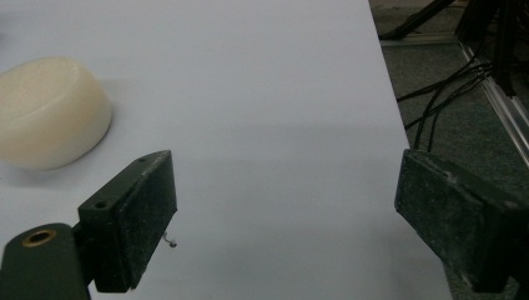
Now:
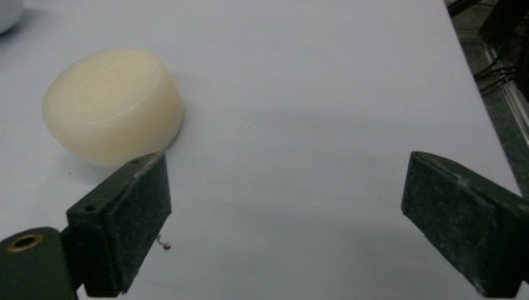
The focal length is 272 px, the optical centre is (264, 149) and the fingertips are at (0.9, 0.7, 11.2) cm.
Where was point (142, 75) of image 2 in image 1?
[60, 79]
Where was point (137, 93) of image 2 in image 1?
[52, 95]
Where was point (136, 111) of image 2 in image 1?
[49, 111]
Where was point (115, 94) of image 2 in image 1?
[30, 97]
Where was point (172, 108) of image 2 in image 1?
[92, 109]
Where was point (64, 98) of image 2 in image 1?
out of view
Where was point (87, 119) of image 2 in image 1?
[0, 121]
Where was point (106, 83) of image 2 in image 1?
[24, 88]
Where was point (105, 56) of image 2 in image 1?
[29, 65]
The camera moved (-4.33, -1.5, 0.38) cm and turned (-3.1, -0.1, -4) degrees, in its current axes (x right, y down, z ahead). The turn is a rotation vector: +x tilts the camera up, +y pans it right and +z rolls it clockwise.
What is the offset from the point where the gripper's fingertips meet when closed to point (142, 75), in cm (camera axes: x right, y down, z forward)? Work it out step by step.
Same point in image 1: (60, 79)
Lens distortion: small
With the camera's turn undone = (60, 79) rotated by (3.1, 0.1, 4) degrees = (63, 49)
Disparity in x = 63 - 142 = -79 px
Pixels from centre = 63 - 264 = -201 px
Depth = (focal length * move right - pixels from centre * move ahead) / disparity = (272 * (-4.33) - (-201) * 0.38) / (-79) = (-1177.76 - (-76.38)) / (-79) = -1101.38 / (-79) = 13.9 cm
Right of the camera = (x - centre x) * depth / focal length = (142 - 264) * 13.9 / 272 = -6.2 cm
Down from the camera = (y - centre y) * depth / focal length = (75 - 149) * 13.9 / 272 = -3.8 cm
Offset = (right, down, depth) - fingertips = (-6.2, -3.8, 13.9) - (0.9, 0.7, 11.2) = (-7.1, -4.5, 2.7) cm
Would closing now pinch that exact spot? no
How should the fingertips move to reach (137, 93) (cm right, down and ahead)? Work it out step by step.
Same point in image 1: (52, 95)
Lens distortion: small
With the camera's turn undone = (52, 95) rotated by (3.1, 0.1, 4) degrees = (55, 65)
Disparity in x = 55 - 137 = -82 px
Pixels from centre = 55 - 264 = -209 px
Depth = (focal length * move right - pixels from centre * move ahead) / disparity = (272 * (-4.33) - (-209) * 0.38) / (-82) = (-1177.76 - (-79.42)) / (-82) = -1098.34 / (-82) = 13.4 cm
Right of the camera = (x - centre x) * depth / focal length = (137 - 264) * 13.4 / 272 = -6.3 cm
Down from the camera = (y - centre y) * depth / focal length = (93 - 149) * 13.4 / 272 = -2.8 cm
Offset = (right, down, depth) - fingertips = (-6.3, -2.8, 13.4) - (0.9, 0.7, 11.2) = (-7.2, -3.5, 2.2) cm
Would closing now pinch that exact spot? no
